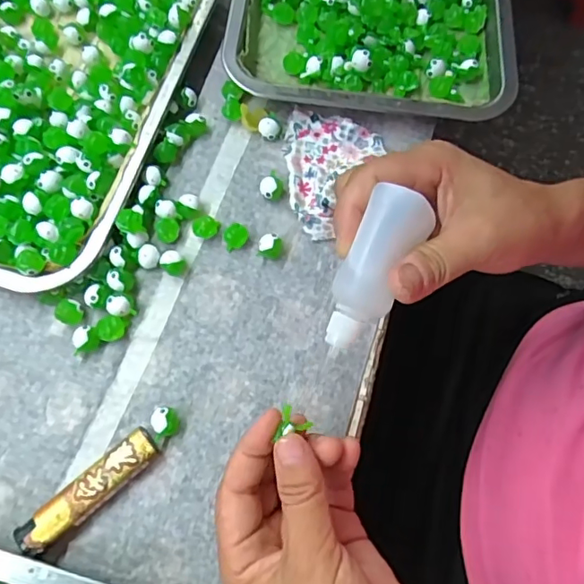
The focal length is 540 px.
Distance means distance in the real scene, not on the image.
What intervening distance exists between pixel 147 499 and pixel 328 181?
21.6 cm

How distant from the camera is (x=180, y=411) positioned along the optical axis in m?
0.32

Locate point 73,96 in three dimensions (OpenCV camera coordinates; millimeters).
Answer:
(-157, -142, 378)

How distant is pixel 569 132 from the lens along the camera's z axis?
1.09 meters

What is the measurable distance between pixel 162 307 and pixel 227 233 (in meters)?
0.06

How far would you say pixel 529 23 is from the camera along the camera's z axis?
102.9 cm

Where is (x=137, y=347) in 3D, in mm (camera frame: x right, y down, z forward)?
(-95, 33, 334)

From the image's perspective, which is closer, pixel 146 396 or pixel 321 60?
pixel 146 396

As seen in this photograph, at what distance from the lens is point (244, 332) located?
33.8 cm

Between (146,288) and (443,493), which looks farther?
(443,493)

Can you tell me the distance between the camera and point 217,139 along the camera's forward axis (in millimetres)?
379

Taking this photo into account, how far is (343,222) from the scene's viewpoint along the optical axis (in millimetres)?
255

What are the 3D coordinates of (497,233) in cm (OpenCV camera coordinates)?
(9.7, -2.8, 25.2)

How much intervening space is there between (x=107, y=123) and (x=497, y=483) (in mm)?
351

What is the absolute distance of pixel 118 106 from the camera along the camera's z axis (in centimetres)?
37.0

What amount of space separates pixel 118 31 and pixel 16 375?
250 mm

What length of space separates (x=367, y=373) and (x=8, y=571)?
0.694 ft

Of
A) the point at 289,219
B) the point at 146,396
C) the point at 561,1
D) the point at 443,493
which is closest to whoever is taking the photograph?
the point at 146,396

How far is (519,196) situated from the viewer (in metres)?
0.26

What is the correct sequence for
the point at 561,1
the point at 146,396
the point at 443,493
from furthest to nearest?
1. the point at 561,1
2. the point at 443,493
3. the point at 146,396

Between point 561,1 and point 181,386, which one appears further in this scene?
point 561,1

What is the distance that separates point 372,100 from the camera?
35.9 centimetres

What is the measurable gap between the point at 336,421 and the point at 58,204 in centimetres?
21.5
